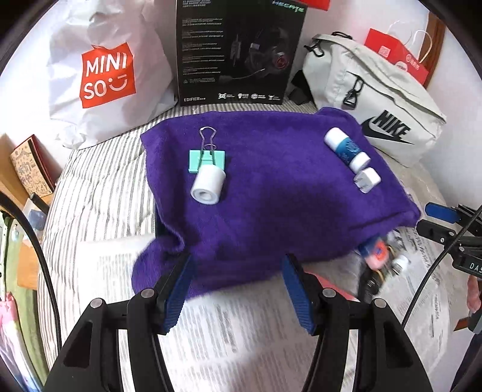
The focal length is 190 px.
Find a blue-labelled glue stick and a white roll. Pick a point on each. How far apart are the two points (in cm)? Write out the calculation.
Blue-labelled glue stick: at (357, 159), depth: about 22.3 cm
White roll: at (206, 188), depth: about 17.4 cm
Difference across the image: about 21.1 cm
Depth difference = 22.3 - 17.4 = 4.9 cm
Straight-line distance = sqrt(difference across the image^2 + depth difference^2) = sqrt(21.1^2 + 4.9^2) = 21.7 cm
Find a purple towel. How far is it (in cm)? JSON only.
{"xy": [290, 195], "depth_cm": 21.0}
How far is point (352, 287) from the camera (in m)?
0.16
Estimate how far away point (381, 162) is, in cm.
23.1
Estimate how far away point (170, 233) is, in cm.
14.8
